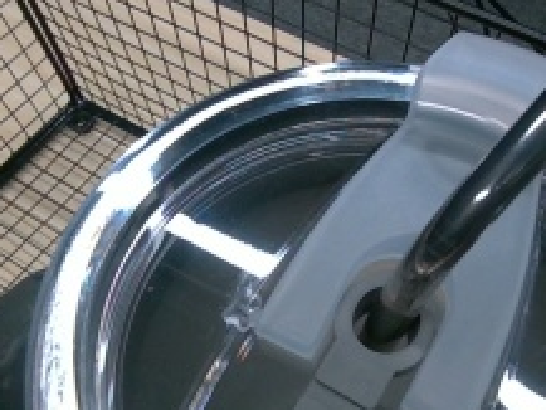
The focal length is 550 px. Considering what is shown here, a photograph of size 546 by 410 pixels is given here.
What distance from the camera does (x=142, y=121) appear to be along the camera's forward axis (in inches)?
13.52

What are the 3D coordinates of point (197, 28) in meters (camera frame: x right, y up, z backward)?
(-0.050, 0.117, -0.379)

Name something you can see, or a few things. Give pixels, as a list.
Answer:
- clear lid (164, 318)

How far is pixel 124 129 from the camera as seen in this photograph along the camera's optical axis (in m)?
0.340

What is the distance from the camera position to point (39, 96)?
14.21 inches

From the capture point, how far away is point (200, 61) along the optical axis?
0.372 metres

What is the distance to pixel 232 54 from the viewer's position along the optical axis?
37.5 cm

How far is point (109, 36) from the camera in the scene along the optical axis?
0.380m

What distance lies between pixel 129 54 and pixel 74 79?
0.053 m

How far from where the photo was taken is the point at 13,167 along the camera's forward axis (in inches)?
12.88

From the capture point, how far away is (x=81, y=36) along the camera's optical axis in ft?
1.273

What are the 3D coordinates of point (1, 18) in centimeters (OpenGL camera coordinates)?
(-18.6, 12.8, -40.0)
